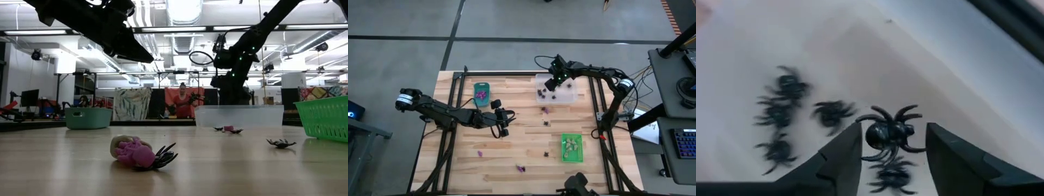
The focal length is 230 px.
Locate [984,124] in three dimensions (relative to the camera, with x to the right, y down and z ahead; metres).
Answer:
(0.075, 0.017, 0.144)

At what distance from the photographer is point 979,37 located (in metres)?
0.149

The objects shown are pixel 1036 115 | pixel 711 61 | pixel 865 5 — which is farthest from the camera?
pixel 711 61

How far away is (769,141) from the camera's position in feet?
0.562

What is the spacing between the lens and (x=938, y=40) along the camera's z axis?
0.152 meters

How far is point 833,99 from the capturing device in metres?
0.164

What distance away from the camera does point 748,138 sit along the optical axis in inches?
6.87

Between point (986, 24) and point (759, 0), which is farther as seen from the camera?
point (759, 0)

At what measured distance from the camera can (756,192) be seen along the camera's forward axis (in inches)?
1.35

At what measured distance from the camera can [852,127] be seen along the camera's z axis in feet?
0.325

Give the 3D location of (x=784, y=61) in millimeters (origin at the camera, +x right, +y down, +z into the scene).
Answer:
(-65, -28, 174)

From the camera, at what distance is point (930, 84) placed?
0.152 metres

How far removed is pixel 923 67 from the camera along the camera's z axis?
15.3 cm

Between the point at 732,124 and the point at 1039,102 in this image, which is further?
the point at 732,124

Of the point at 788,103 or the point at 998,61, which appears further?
the point at 788,103

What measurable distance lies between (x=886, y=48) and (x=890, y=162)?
0.260 ft

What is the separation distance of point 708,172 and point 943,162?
0.184m

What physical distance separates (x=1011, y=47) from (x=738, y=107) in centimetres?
20.2

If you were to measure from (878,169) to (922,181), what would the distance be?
0.030m

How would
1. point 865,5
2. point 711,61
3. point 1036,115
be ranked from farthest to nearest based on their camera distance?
point 711,61, point 865,5, point 1036,115

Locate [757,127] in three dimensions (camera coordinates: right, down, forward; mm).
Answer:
(-85, 22, 173)

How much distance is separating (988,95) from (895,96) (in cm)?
6.0

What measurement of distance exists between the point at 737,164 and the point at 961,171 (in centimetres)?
16.9
